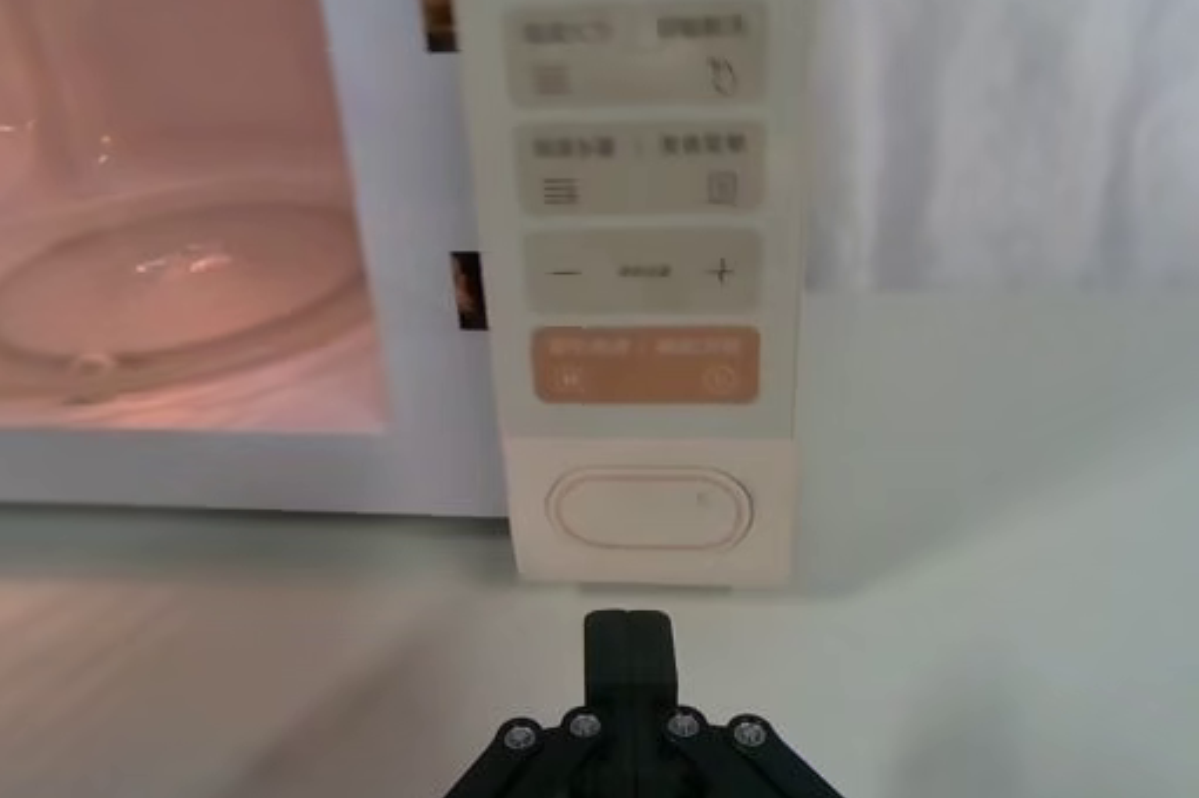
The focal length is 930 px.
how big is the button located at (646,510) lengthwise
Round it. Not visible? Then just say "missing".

6 cm

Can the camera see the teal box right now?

No

